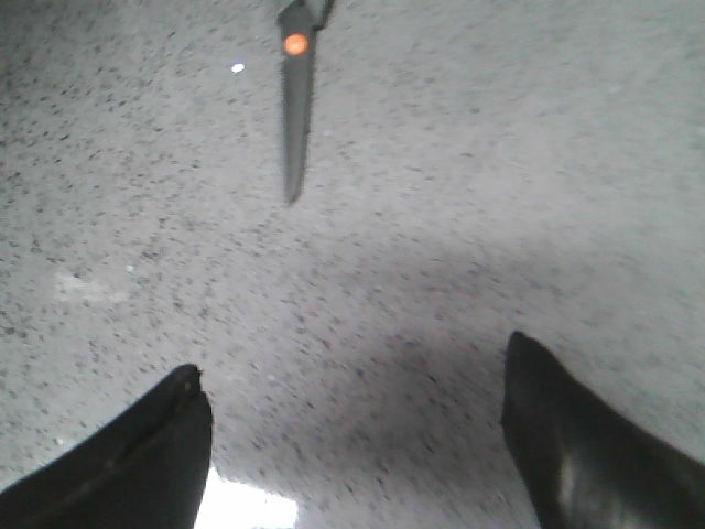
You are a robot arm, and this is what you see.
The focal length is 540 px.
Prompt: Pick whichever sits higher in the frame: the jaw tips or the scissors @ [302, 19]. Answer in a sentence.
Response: In the frame, the scissors @ [302, 19] appears higher than the jaw tips.

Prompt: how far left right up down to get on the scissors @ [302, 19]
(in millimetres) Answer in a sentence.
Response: Getting the TCP in line with the scissors @ [302, 19] takes 28 mm left and 84 mm up.

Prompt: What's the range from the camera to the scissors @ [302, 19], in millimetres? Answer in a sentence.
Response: The range from the camera to the scissors @ [302, 19] is 269 mm.

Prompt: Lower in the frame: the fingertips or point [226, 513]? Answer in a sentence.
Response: In the frame, point [226, 513] appears lower than the fingertips.

